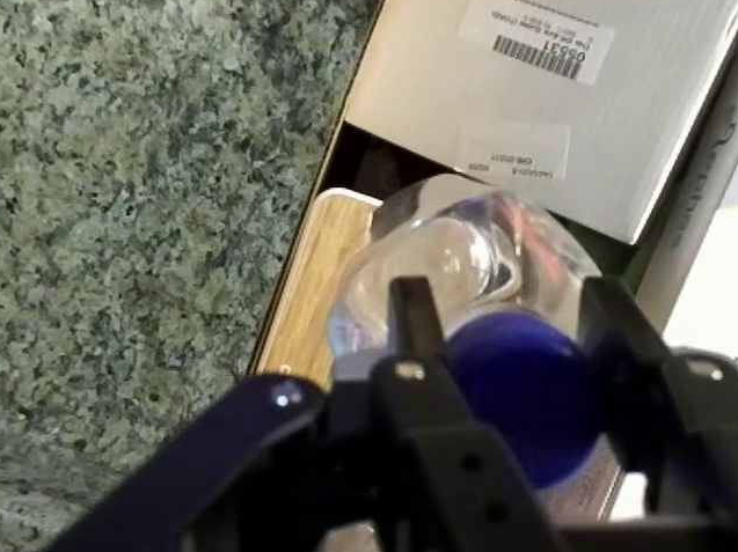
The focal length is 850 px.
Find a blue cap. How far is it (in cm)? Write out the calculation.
Location: (517, 362)
Endpoints: (474, 319), (589, 455)
Span in pixels = √((589 − 474)² + (455 − 319)²) = 178 px
Real span ≈ 3.1 cm
Distance from the camera = focal length × real span ÷ span in pixels = 850 × 3.1 ÷ 178 = 14.8 cm
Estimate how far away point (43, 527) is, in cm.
45.1
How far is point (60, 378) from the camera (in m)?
0.560
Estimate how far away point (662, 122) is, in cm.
36.5
